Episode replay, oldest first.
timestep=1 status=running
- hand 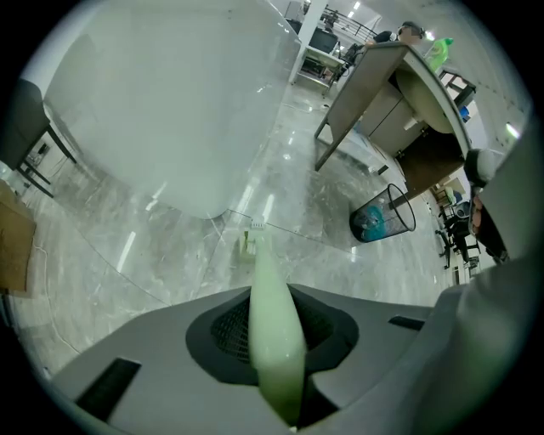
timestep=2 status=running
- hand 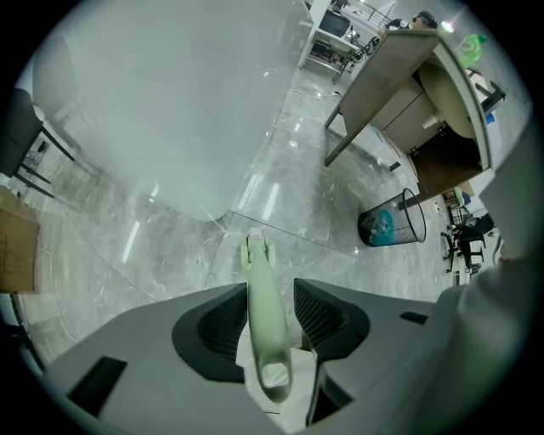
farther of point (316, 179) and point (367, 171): point (367, 171)
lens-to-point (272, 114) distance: 18.2 inches
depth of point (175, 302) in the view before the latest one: 12.4 inches
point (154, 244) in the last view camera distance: 14.0 inches
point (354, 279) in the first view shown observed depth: 20.1 inches
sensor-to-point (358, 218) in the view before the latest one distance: 23.3 inches
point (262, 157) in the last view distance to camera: 21.8 inches
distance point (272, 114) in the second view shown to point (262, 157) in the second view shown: 7.8 inches
